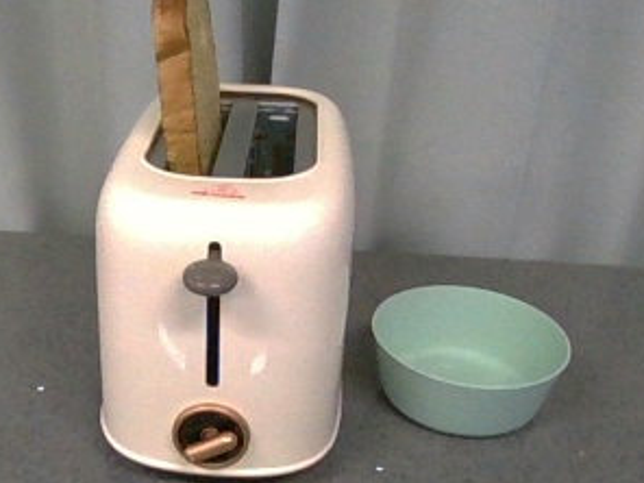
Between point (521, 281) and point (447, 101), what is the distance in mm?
156

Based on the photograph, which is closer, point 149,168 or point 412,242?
point 149,168

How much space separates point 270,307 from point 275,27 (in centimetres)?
34.1

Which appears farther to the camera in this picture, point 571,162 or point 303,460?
point 571,162

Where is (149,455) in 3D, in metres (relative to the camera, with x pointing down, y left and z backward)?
(0.112, 0.090, -0.439)

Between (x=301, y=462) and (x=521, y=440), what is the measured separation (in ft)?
0.484

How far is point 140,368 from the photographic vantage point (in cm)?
41.9

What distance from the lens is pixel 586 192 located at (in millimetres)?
742

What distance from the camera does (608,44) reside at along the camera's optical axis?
27.29 inches

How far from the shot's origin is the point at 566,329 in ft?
2.154

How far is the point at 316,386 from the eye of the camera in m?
0.434

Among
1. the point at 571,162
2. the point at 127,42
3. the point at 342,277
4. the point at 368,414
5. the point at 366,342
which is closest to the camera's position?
the point at 342,277

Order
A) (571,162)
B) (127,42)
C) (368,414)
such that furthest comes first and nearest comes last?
(571,162), (127,42), (368,414)

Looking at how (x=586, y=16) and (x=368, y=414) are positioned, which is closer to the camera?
(x=368, y=414)

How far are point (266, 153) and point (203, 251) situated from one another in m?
0.124

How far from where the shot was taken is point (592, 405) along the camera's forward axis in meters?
0.562

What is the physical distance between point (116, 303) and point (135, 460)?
9.2 centimetres

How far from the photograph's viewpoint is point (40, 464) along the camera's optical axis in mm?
460

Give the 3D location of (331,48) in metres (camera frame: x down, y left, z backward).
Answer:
(-0.142, -0.005, -0.678)

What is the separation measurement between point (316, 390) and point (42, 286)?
0.311 meters

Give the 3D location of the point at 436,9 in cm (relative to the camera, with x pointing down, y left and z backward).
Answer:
(-16.5, -8.0, -67.0)

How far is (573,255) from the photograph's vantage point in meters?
0.765

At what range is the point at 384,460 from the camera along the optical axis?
19.36 inches
